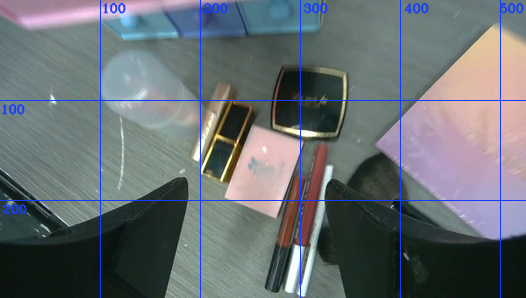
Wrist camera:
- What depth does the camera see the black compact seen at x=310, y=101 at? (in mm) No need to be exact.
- approximately 241 mm
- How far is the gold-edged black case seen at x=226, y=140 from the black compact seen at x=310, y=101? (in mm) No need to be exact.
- approximately 83 mm
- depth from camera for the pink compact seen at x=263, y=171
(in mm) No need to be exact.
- approximately 246 mm
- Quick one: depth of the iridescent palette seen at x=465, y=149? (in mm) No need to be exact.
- approximately 227 mm
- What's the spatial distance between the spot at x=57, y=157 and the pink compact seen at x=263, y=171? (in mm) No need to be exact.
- approximately 238 mm
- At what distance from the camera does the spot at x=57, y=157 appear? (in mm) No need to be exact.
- approximately 300 mm
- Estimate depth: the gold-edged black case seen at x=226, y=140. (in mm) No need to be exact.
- approximately 247 mm
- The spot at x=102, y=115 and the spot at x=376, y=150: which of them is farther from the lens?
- the spot at x=102, y=115
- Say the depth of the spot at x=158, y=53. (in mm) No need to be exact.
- approximately 300 mm
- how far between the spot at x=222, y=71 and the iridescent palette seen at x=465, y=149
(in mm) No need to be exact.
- approximately 237 mm
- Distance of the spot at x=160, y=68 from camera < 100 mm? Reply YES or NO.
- NO
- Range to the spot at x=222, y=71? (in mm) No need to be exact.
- approximately 282 mm
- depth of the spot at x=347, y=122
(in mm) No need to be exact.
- approximately 250 mm
